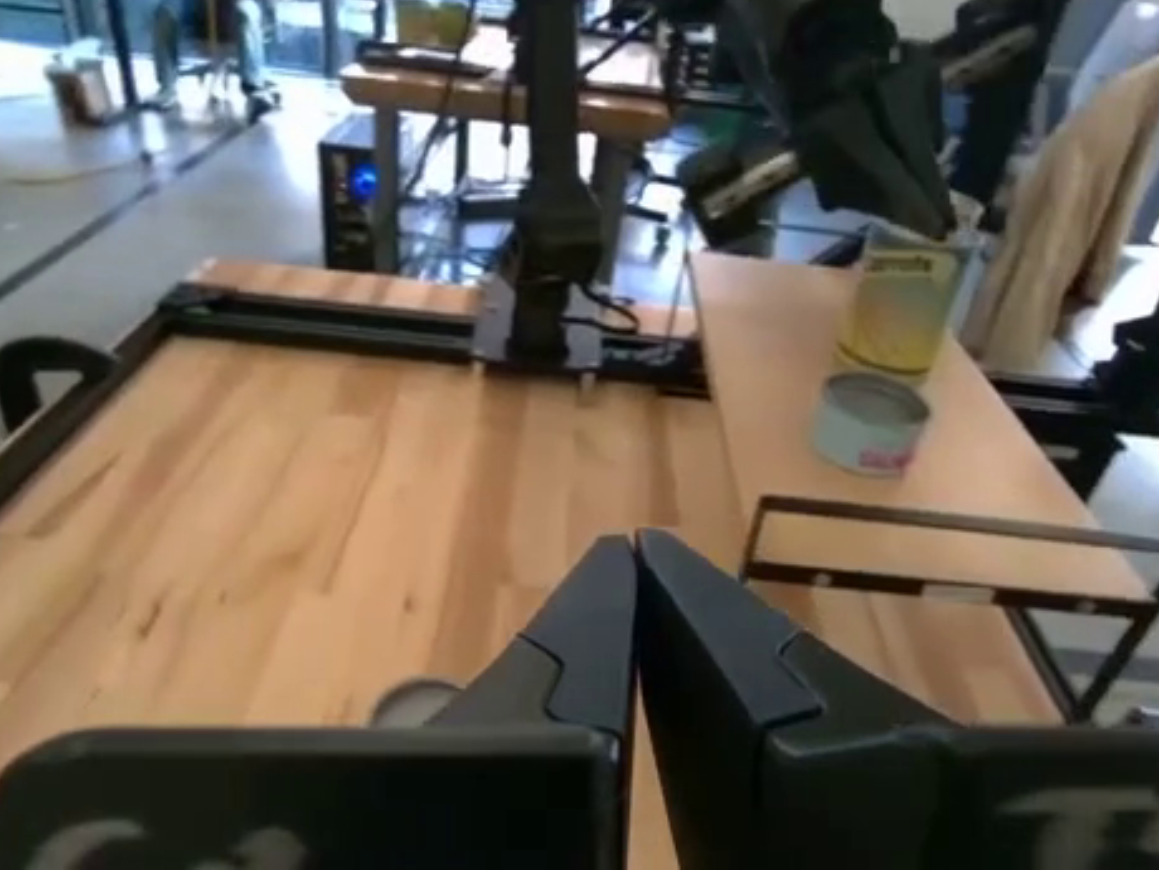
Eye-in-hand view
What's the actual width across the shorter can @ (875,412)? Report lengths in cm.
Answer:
Just about 5.6 cm.
